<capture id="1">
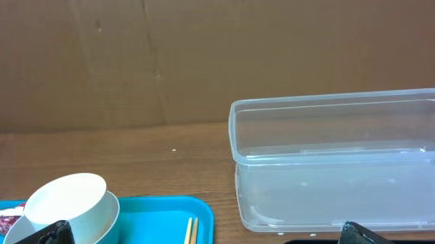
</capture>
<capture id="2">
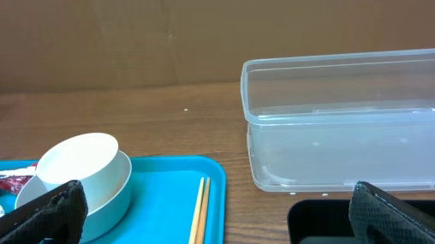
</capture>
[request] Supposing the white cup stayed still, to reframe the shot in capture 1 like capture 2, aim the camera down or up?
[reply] down
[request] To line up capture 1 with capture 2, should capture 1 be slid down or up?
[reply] up
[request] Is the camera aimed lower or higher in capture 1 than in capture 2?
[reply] higher
